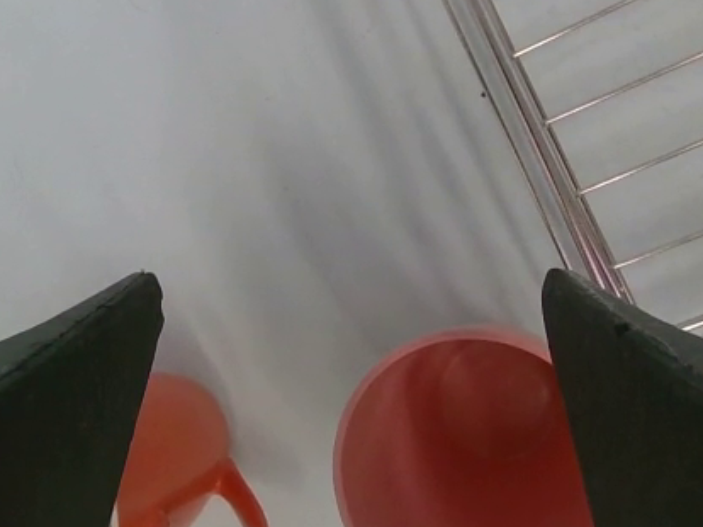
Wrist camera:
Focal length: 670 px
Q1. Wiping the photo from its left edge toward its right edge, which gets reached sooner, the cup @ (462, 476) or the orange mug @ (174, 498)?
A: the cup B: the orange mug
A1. B: the orange mug

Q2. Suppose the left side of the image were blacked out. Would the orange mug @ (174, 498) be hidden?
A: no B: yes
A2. B: yes

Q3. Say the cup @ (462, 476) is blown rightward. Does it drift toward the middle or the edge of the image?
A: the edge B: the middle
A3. A: the edge

